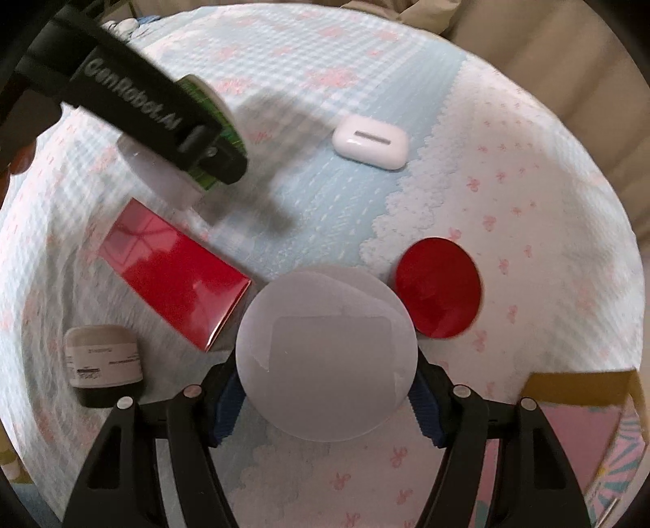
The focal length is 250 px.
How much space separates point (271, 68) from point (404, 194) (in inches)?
8.06

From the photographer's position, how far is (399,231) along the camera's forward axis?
0.509 feet

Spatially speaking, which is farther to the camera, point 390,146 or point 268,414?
point 390,146

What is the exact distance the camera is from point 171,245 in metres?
0.111

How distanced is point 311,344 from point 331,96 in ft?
0.700

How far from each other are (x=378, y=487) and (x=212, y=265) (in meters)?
0.165

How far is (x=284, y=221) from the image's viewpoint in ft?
0.496

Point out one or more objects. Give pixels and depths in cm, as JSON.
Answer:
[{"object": "red-lidded jar", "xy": [441, 286], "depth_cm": 12.1}, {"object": "red box", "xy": [175, 276], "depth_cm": 10.8}, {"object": "white earbud case", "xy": [369, 141], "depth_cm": 16.0}, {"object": "checked bedspread", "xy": [527, 204], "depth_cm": 17.3}]

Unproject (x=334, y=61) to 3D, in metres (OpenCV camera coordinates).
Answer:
(0.011, -0.243, 0.205)

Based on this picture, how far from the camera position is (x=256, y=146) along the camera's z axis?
0.164m

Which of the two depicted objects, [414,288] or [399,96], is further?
[399,96]

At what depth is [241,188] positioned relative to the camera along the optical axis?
0.155 m

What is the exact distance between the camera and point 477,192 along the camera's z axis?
16.9 centimetres

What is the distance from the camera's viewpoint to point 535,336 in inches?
5.64

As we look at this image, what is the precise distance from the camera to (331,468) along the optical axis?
0.382 feet

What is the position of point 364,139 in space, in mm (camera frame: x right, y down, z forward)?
(29, -99, 161)

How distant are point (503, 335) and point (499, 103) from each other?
1.028 ft

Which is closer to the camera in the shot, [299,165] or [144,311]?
[144,311]
